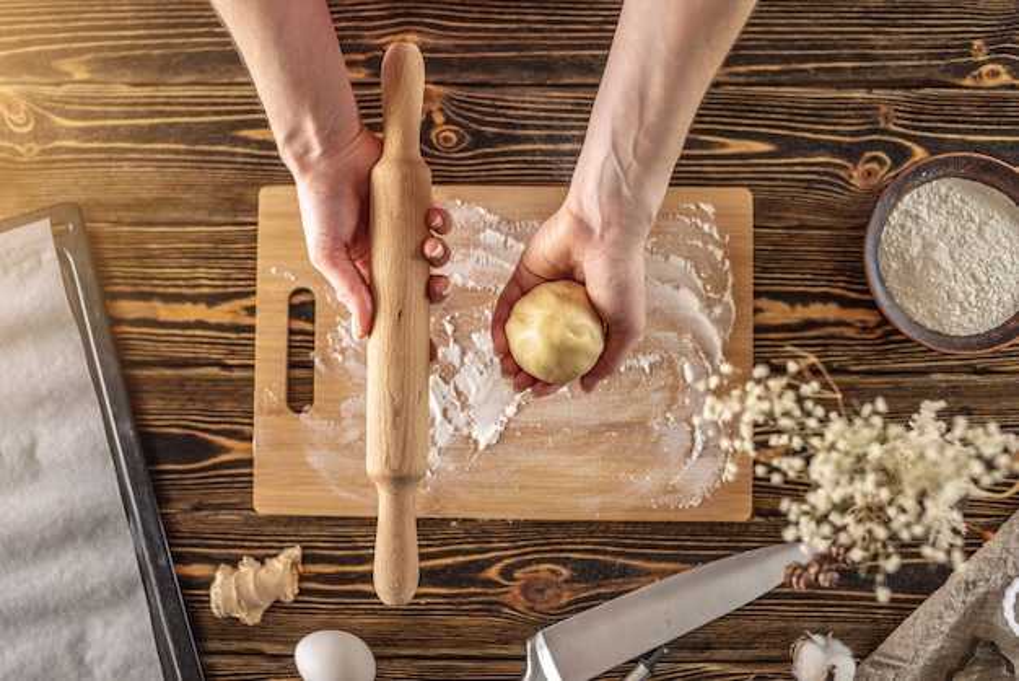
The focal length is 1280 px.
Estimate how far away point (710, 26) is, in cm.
80.9
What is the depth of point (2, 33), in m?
1.038
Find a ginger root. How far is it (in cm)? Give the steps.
Location: (254, 585)
Edges: (212, 606), (300, 564)
Size in the image = sqrt((300 - 212)**2 + (606 - 564)**2) = 98 px
Real size ~ 7.6 cm
Depth = focal length * real size / size in the image = 1280 * 7.6 / 98 = 99.3 cm
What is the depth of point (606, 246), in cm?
90.9
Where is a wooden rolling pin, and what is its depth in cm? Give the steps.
Location: (401, 326)
Edges: (396, 600), (401, 43)
Size in the image = sqrt((401 - 396)**2 + (600 - 43)**2) = 557 px
Real size ~ 36.4 cm
Depth = focal length * real size / size in the image = 1280 * 36.4 / 557 = 83.6 cm
